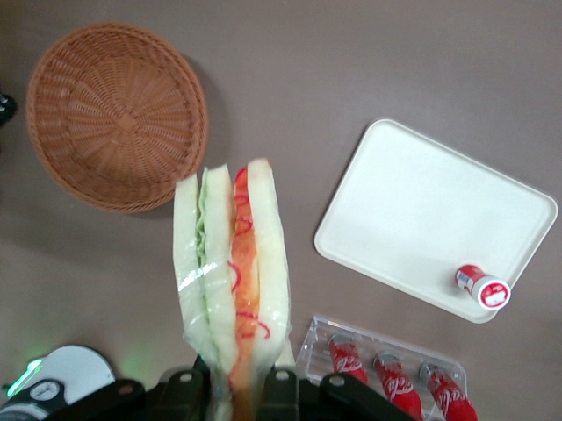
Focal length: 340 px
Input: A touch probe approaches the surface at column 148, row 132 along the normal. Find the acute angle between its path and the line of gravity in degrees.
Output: 1°
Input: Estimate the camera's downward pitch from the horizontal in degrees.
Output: 80°
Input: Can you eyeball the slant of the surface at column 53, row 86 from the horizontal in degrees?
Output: 57°
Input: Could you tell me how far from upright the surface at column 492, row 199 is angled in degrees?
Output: 89°
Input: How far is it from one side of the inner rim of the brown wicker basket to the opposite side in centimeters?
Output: 27.1 cm
